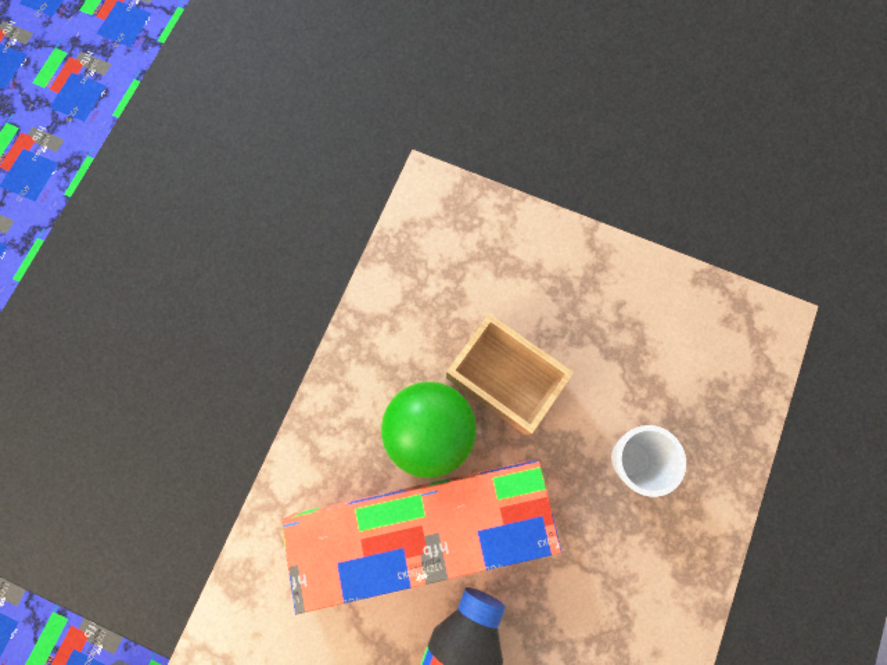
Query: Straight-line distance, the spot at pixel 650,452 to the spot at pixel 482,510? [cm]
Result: 14.0 centimeters.
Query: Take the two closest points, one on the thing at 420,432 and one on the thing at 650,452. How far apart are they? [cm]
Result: 9.9 centimeters.
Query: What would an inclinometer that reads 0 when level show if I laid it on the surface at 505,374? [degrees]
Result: 0 deg.
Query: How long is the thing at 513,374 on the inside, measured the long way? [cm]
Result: 6.6 centimeters.
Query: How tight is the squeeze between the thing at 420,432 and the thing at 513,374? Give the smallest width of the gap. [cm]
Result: 0.7 centimeters.
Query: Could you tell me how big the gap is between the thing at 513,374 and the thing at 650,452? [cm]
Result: 5.3 centimeters.
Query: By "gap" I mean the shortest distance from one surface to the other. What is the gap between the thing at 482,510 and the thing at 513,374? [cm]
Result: 2.0 centimeters.
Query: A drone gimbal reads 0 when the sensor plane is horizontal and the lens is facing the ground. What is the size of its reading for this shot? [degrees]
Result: 12 deg.
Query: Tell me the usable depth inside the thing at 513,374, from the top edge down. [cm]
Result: 3.5 centimeters.
